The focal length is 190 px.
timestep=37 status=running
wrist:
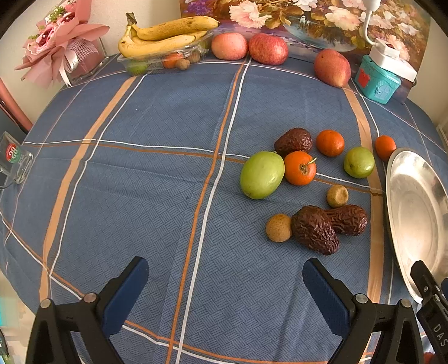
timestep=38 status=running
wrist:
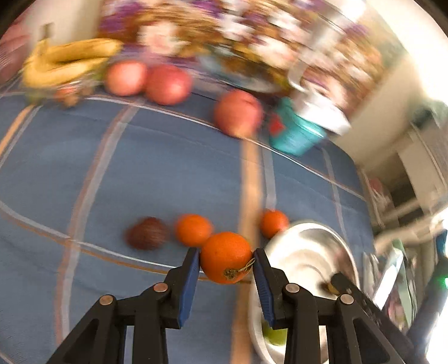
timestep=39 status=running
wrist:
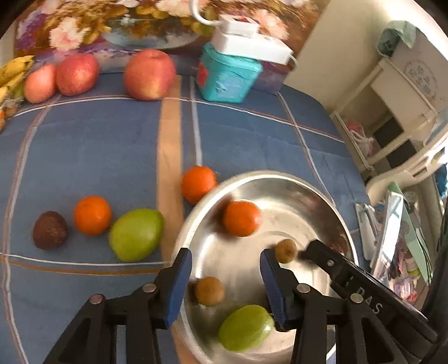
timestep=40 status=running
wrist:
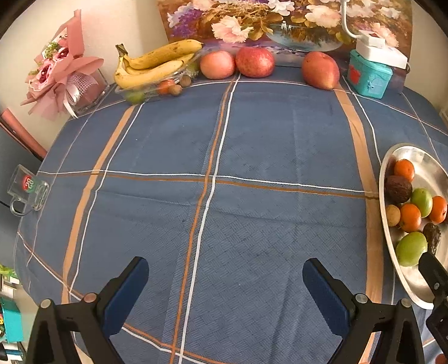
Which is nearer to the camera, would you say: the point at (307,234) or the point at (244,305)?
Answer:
point at (244,305)
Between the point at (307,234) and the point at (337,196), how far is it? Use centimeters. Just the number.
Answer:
6.1
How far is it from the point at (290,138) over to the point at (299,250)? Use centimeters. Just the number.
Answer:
14.7
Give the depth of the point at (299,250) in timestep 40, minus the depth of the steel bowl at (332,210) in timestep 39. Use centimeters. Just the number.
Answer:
-4.3
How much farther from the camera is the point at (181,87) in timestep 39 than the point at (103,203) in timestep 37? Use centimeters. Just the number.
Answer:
8.4
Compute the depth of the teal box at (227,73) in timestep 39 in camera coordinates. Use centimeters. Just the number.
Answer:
23.4
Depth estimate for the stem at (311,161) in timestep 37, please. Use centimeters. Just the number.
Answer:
17.1
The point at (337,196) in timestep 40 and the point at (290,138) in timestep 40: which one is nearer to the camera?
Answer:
point at (337,196) in timestep 40
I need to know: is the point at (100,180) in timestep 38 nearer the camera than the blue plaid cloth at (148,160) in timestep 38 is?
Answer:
Yes
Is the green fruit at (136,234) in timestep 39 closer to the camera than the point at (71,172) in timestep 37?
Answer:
Yes
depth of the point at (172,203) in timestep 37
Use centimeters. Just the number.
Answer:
18.8
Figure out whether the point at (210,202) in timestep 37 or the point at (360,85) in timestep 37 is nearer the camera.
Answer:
point at (210,202) in timestep 37
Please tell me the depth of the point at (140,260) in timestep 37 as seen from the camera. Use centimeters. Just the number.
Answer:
8.8
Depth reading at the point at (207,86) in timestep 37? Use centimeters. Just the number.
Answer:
27.5
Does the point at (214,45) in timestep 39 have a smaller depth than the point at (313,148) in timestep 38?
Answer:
Yes
